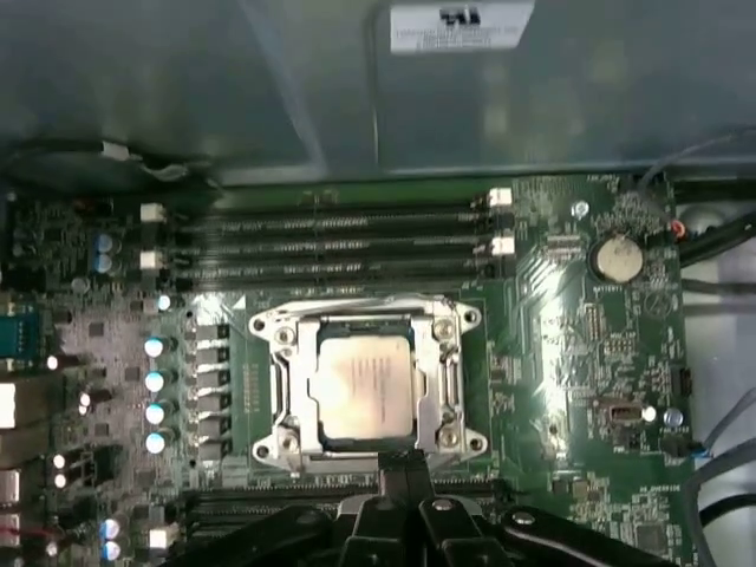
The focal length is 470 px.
Let's figure out how wide the round coin battery is.
=> Roughly 21 millimetres.
Find the depth of the cpu.
=> Roughly 200 millimetres.
Find the depth of the green motherboard.
=> Roughly 208 millimetres.
